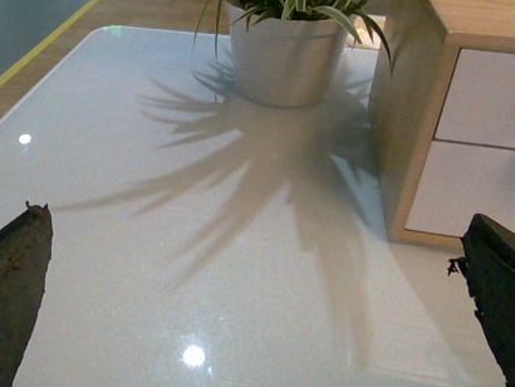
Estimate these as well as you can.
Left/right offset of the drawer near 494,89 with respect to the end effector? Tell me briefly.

Measured left/right from the fingertips, the drawer near 494,89 sits 204 mm right.

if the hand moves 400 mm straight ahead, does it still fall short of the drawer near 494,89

No.

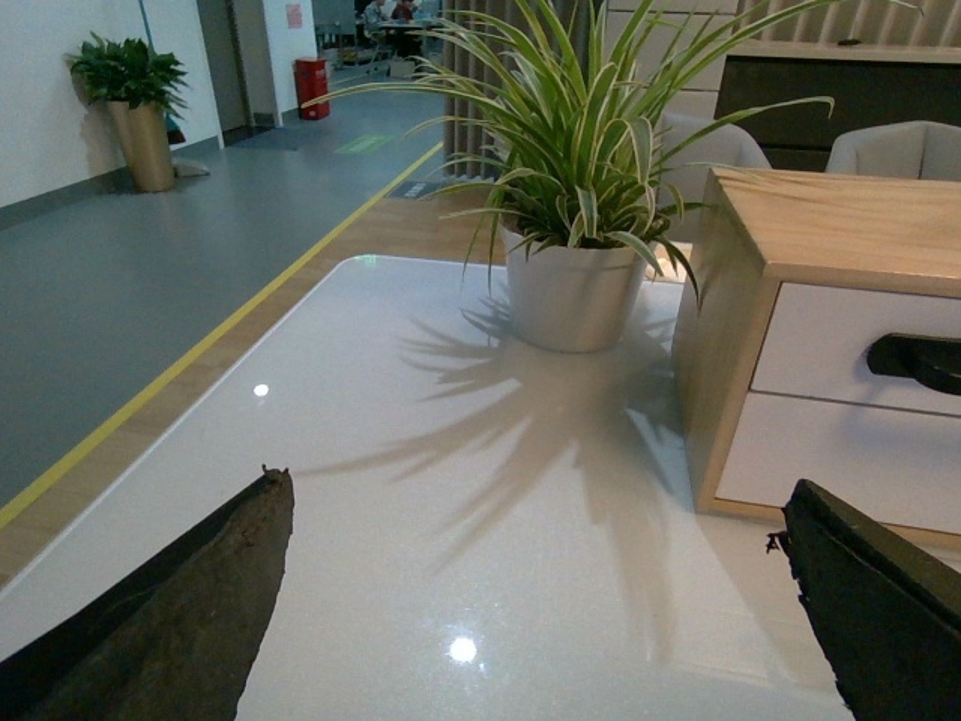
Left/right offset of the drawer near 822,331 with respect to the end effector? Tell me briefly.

Measured left/right from the fingertips, the drawer near 822,331 sits 204 mm right.

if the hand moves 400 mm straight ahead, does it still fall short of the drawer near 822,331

No.

